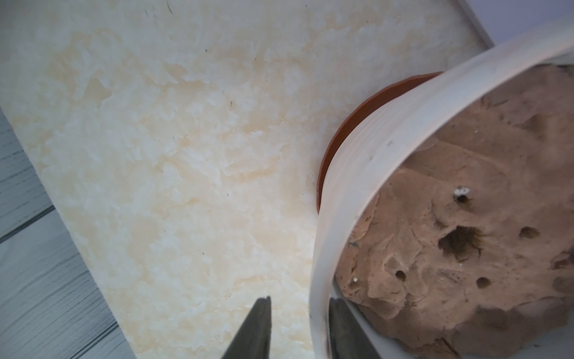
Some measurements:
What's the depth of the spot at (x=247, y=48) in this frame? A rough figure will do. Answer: Around 207 mm.
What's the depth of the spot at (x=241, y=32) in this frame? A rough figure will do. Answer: Around 204 mm.
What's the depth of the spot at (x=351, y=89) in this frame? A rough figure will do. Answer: Around 205 mm.
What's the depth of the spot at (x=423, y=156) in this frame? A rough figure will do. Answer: Around 111 mm.
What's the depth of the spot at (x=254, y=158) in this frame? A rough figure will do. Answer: Around 238 mm.
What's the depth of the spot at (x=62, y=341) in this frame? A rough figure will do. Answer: Around 352 mm.
